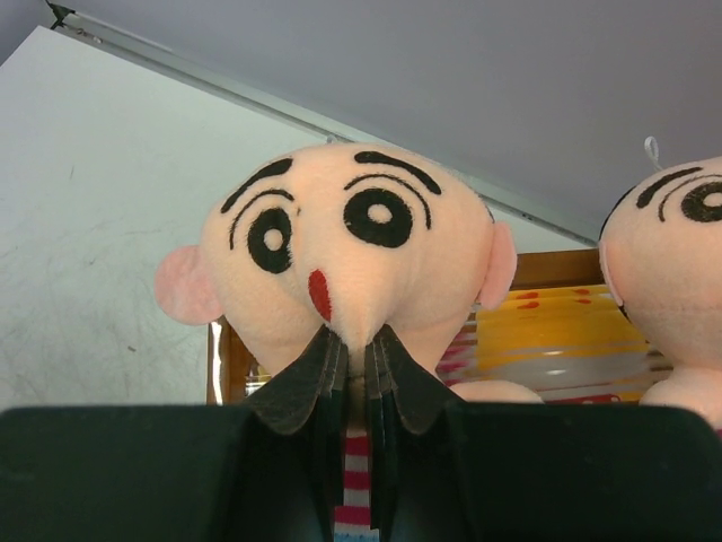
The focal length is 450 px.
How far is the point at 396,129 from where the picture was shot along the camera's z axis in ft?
1.983

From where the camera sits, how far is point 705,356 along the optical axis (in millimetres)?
179

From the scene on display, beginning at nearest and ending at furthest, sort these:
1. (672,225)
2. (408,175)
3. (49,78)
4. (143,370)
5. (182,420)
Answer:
(182,420)
(408,175)
(672,225)
(143,370)
(49,78)

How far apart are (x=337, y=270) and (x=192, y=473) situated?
0.091 meters

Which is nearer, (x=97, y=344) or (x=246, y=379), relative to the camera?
(x=246, y=379)

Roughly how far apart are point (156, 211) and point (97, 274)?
0.104 meters

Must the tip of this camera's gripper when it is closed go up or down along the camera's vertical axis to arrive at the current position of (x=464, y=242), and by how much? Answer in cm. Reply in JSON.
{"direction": "up", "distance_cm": 2.7}

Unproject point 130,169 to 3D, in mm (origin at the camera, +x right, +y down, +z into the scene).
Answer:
(-302, -131, 583)

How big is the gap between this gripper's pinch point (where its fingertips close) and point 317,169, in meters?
0.052

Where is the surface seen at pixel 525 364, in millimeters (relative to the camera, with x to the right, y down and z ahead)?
(112, 63, 297)

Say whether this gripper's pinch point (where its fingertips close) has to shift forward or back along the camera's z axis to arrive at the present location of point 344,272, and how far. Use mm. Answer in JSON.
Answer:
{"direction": "back", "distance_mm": 29}

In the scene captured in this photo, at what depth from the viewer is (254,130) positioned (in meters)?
0.614

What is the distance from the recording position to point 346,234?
0.126 metres

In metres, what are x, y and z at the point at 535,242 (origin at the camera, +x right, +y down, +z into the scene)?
(0.231, -0.036, 0.578)

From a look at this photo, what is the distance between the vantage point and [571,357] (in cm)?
29.1

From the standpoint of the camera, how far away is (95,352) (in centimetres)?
50.3

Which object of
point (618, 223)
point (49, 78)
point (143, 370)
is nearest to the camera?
point (618, 223)

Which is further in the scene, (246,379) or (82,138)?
(82,138)

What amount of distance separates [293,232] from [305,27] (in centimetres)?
45.9

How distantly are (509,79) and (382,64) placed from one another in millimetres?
144

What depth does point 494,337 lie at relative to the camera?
30.8 cm

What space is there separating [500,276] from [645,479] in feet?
0.411

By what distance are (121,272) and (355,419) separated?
507 mm

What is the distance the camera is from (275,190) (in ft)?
0.471

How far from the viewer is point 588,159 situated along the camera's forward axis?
0.504 metres

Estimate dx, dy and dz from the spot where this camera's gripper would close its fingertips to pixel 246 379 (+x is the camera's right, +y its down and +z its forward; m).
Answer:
(-0.052, 0.035, 0.067)

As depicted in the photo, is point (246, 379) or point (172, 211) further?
point (172, 211)
